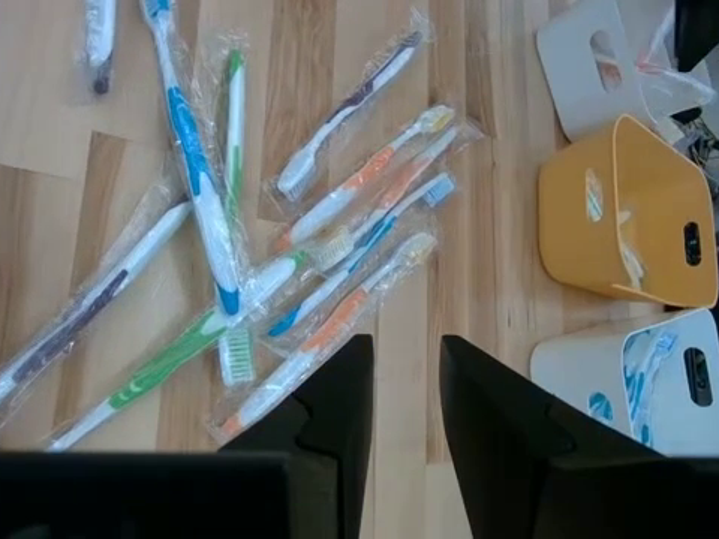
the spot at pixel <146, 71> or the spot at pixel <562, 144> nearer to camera The spot at pixel <146, 71>.
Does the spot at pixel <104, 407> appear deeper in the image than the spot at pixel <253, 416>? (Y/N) N.
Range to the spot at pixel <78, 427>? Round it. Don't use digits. Twenty-one centimetres.
